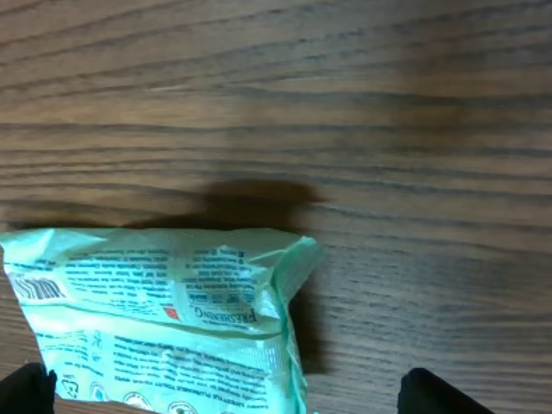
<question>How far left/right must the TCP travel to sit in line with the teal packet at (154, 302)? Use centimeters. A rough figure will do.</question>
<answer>3 left</answer>
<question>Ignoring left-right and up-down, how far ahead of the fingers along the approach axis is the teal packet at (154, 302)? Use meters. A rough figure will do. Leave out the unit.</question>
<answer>0.05</answer>
